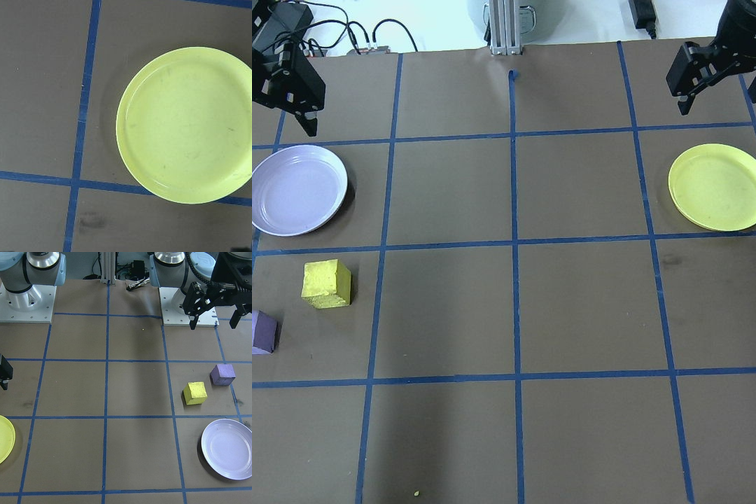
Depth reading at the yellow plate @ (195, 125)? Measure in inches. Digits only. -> 17
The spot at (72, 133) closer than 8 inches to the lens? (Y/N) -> N.
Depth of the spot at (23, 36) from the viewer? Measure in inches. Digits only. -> 16
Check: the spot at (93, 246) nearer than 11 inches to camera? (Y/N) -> N.
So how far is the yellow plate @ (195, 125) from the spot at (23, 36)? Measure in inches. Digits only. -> 9
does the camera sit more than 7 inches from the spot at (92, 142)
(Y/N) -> Y.
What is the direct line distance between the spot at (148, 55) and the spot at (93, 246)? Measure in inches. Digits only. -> 10
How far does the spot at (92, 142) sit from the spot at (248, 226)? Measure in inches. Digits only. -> 9
